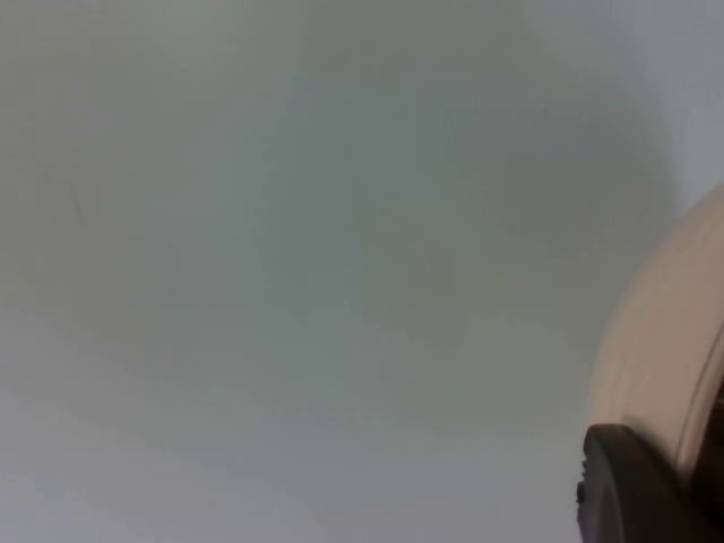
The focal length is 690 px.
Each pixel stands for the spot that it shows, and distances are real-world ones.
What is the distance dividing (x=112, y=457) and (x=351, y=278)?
0.297 ft

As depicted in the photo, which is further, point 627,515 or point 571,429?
point 571,429

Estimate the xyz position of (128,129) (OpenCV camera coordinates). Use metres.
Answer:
(-0.070, -0.046, 0.206)

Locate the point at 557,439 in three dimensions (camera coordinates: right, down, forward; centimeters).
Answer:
(6.7, 5.5, 24.6)

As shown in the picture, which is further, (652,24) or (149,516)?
(652,24)

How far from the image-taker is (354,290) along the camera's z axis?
0.225 m

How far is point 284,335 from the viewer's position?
220 millimetres

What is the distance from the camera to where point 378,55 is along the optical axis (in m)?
0.222

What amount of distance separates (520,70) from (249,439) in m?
0.151

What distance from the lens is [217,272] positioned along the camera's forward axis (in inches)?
8.44

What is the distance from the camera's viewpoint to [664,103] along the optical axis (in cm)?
25.0

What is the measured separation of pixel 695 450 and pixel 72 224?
17.2 centimetres

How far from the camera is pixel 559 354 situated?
0.803 ft

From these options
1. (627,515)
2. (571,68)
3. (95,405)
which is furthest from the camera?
(571,68)

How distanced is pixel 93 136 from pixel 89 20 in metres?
0.033

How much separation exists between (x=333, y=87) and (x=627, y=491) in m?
0.160

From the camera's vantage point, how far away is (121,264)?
0.681ft

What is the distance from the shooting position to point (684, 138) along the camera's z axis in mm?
252

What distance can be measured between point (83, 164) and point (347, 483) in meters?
0.129

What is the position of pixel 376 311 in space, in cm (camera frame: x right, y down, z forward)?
(0.3, 0.9, 22.7)

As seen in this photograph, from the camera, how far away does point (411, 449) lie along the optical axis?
0.765 feet

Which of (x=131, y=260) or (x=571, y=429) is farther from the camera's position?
(x=571, y=429)

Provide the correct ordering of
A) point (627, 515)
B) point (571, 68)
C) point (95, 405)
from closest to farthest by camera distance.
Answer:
1. point (627, 515)
2. point (95, 405)
3. point (571, 68)
